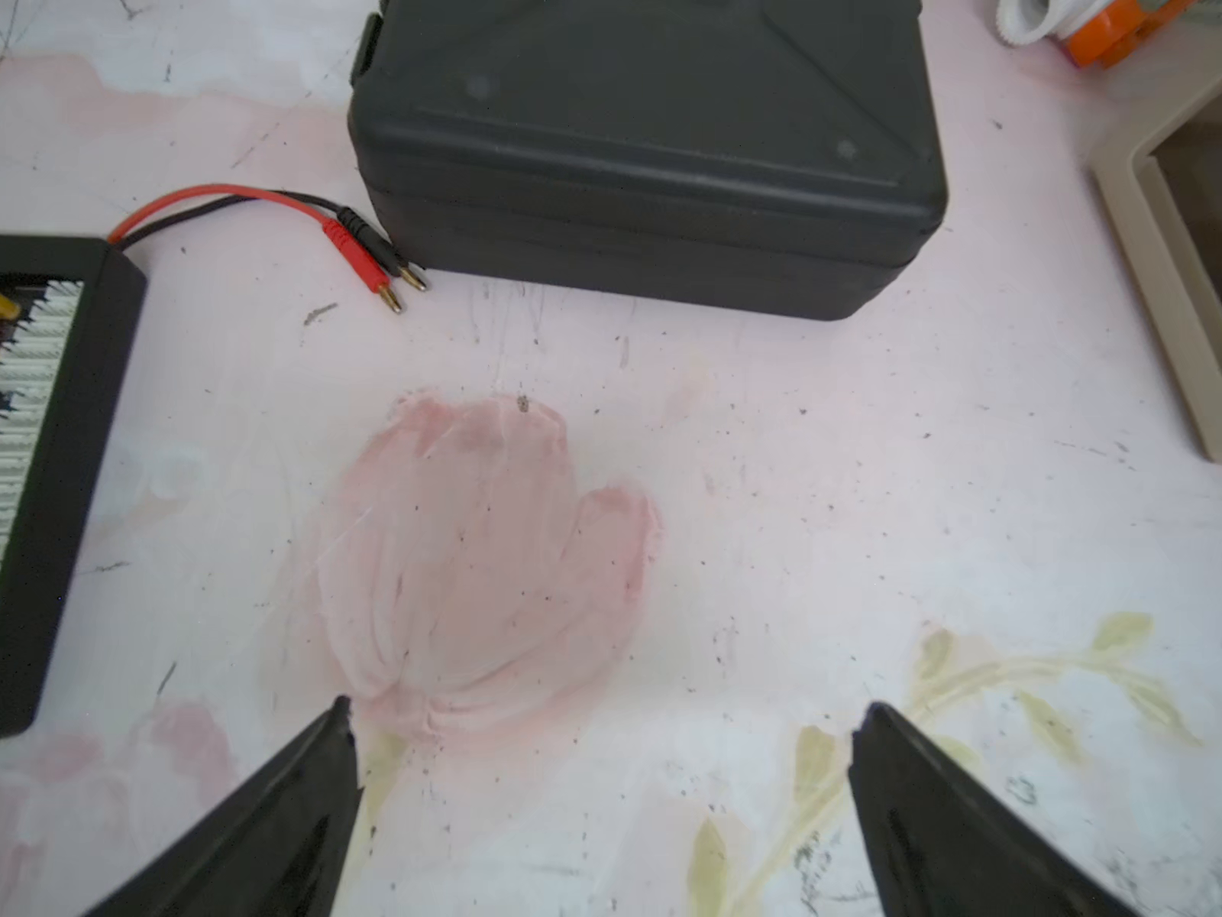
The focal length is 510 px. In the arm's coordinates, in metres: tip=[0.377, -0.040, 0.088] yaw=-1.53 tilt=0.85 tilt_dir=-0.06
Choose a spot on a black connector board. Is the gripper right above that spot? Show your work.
Black connector board: at (39, 364)
Spot straight below the gripper: (582, 706)
Gap right in the image ≈ -0.170 m
Gap up in the image ≈ 0.093 m
Image right, in the arm's axes = (cos(yaw), sin(yaw)) = (cos(-1.53), sin(-1.53)) = (0.041, -0.999)
Image up, in the arm's axes = (-sin(yaw), cos(yaw)) = (0.999, 0.041)
Move = gap right × image right + gap up × image up = -0.170 × (0.041, -0.999) + 0.093 × (0.999, 0.041) = (0.086, 0.174) m
Goal = tip + move = (0.377, -0.040) + (0.086, 0.174) = (0.463, 0.134) m
Distance to move = √(0.086² + 0.174²) = 0.194 m
Lined up (within 0.02 m)? 0.194 ≥ 0.02, so no
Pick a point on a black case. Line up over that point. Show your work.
Black case: at (696, 150)
Spot straight below the gripper: (582, 706)
Gap right in the image ≈ 0.026 m
Gap up in the image ≈ 0.141 m
Image right, in the arm's axes = (cos(yaw), sin(yaw)) = (cos(-1.53), sin(-1.53)) = (0.041, -0.999)
Image up, in the arm's axes = (-sin(yaw), cos(yaw)) = (0.999, 0.041)
Move = gap right × image right + gap up × image up = 0.026 × (0.041, -0.999) + 0.141 × (0.999, 0.041) = (0.142, -0.020) m
Goal = tip + move = (0.377, -0.040) + (0.142, -0.020) = (0.519, -0.060) m
Distance to move = √(0.142² + (-0.020)²) = 0.143 m
Already lined up (within 0.02 m)? 0.143 ≥ 0.02, so no
